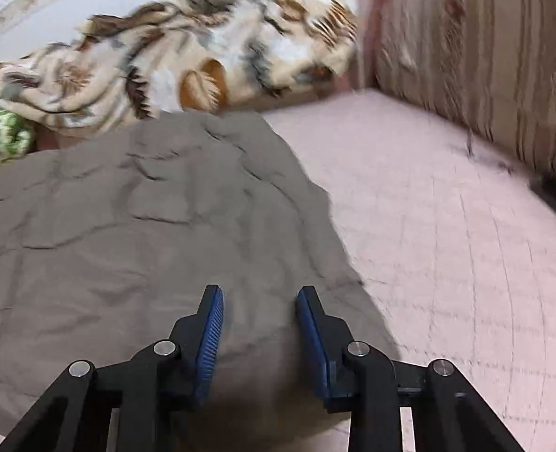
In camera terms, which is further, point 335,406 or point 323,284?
point 323,284

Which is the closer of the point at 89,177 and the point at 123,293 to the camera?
the point at 123,293

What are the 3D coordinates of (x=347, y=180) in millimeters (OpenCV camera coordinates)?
(82, -53, 334)

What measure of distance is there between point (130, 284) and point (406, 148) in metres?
0.39

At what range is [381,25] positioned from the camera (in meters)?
0.53

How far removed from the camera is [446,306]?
0.19 m

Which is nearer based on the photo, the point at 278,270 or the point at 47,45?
the point at 278,270

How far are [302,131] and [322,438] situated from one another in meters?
0.43

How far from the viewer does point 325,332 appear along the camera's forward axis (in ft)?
0.29

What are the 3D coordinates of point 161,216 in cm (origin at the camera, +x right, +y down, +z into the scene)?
(-7.4, -0.6, 17.3)

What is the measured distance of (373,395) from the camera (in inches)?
2.34

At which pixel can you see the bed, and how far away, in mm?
(451, 251), 226 mm

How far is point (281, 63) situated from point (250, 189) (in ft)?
1.44

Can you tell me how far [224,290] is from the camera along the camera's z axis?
0.14 meters

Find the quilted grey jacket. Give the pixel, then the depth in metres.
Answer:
[113,251], 0.149 metres

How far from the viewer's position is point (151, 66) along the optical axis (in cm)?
49.7

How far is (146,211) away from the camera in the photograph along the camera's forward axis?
17.3 centimetres

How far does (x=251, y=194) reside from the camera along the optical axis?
18.6 cm

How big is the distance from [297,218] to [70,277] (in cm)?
13.6
